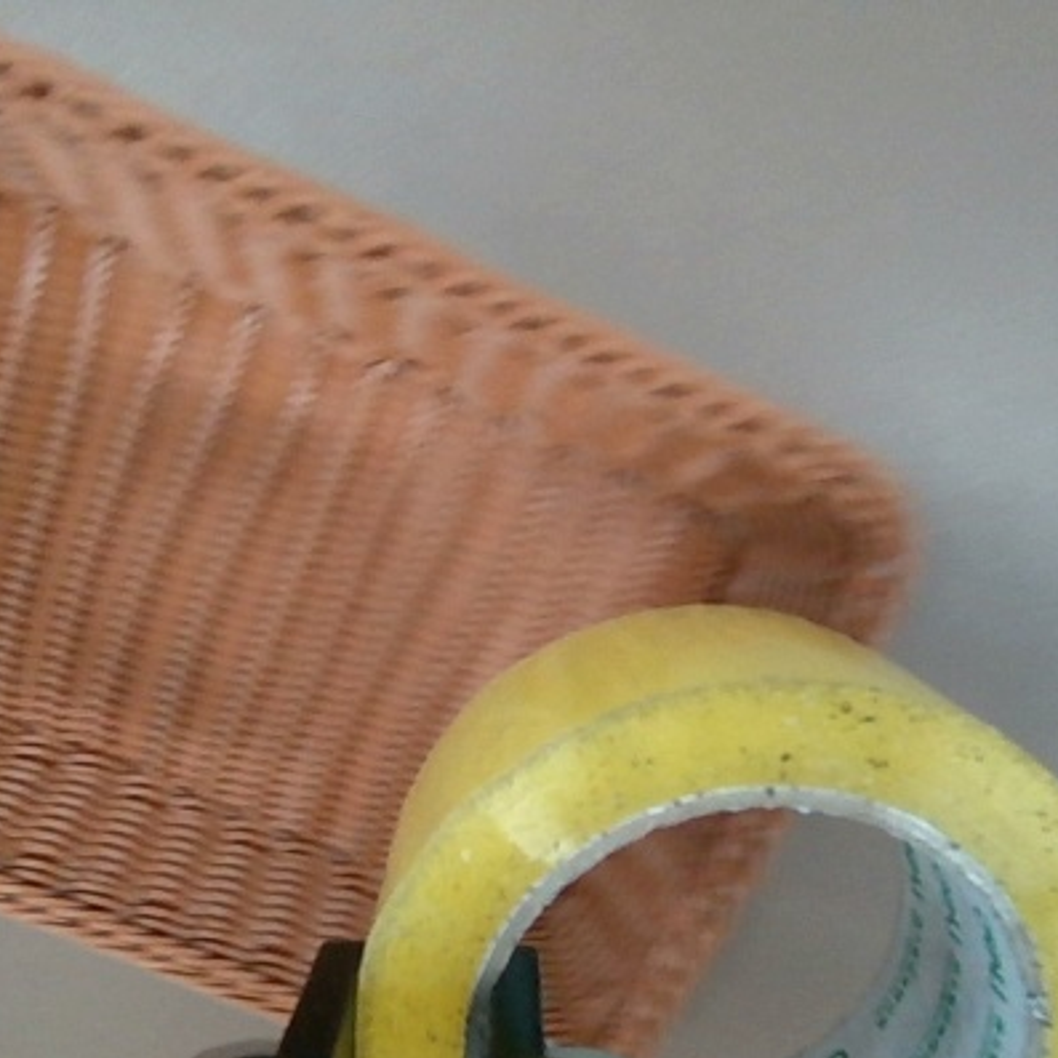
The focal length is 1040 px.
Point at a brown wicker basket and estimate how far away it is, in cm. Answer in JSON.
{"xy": [118, 491], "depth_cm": 35.3}
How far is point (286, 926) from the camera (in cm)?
36.5
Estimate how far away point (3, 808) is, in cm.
35.4
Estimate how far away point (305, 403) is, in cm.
34.4
